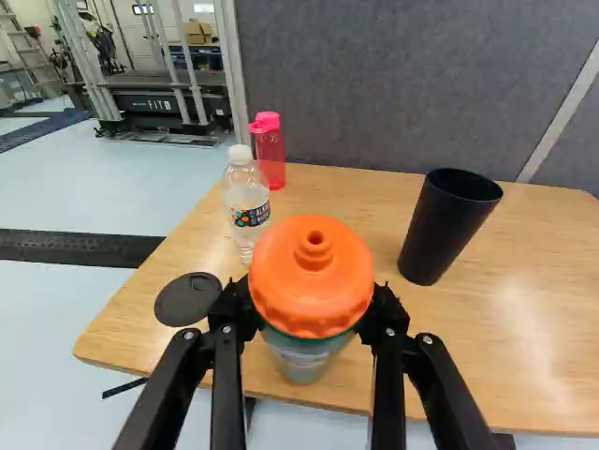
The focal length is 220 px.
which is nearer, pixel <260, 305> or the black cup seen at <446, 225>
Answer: pixel <260, 305>
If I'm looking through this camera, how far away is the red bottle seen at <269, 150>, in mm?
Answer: 504
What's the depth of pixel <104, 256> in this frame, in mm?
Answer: 1286
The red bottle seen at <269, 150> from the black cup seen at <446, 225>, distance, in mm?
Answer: 388
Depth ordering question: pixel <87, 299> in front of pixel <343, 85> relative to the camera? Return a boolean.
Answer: false
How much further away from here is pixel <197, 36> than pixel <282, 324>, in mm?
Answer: 4125
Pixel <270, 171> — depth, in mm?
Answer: 534
